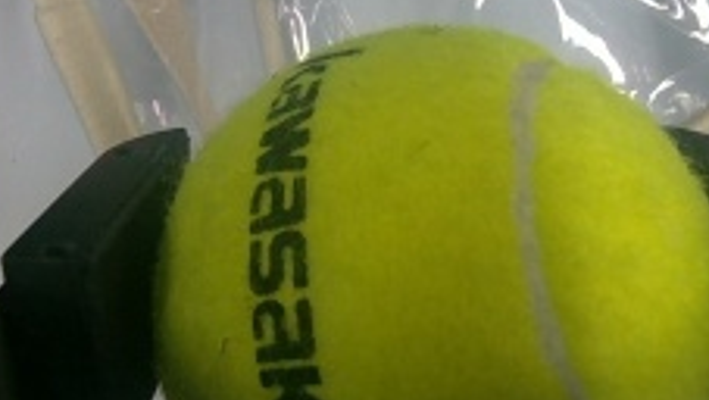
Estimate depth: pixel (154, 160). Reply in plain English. 93 mm or so.
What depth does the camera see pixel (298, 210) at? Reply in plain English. I'd estimate 68 mm.
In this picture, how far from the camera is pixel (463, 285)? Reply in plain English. About 63 mm from the camera.
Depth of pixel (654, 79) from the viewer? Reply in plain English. I'd say 310 mm.
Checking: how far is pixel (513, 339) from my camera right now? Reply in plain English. I'd estimate 62 mm.
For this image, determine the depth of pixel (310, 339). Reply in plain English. I'd say 64 mm.
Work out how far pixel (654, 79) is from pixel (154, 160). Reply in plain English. Around 278 mm.
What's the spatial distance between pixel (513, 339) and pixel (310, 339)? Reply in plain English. About 19 mm, straight-line.
